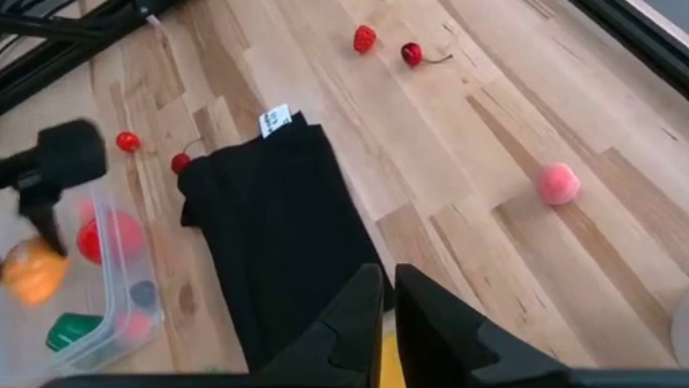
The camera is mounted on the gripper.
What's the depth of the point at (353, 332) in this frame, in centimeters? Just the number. 6.9
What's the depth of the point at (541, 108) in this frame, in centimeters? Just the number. 39.7
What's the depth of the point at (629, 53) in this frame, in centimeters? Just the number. 39.3
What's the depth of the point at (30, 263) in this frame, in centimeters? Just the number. 34.3
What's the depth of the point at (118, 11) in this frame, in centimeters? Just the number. 66.9
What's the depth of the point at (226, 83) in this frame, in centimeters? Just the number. 55.0
